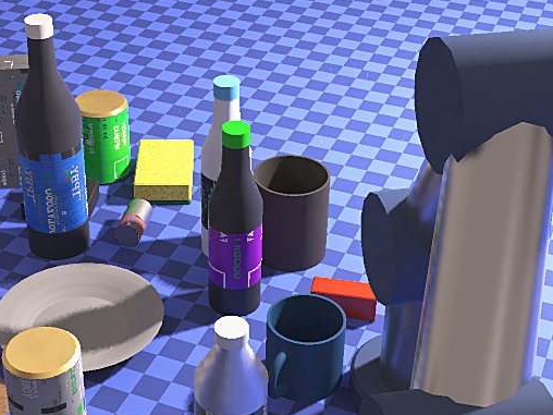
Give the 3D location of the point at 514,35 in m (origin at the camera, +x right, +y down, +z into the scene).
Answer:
(0.177, -0.128, 0.829)

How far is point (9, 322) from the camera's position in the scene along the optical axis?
1.215 metres

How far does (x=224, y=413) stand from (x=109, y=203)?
54.0 cm

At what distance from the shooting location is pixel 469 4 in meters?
2.013

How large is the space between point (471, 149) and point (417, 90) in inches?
3.80

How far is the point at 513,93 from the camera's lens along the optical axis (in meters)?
0.799

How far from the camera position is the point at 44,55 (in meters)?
1.211

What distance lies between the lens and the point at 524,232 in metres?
0.783

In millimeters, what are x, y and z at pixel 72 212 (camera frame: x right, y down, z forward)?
(-244, 7, 1311)

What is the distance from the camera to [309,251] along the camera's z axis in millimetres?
1324

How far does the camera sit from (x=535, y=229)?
788 millimetres

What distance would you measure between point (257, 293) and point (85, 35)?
0.785 m

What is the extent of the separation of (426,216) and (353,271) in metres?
0.386

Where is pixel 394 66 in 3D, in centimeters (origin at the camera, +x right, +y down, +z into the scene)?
(19.1, -22.8, 179.7)

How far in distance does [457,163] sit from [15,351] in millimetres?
469

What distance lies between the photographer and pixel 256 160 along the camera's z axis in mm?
1544

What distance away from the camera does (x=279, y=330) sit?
118.4 centimetres
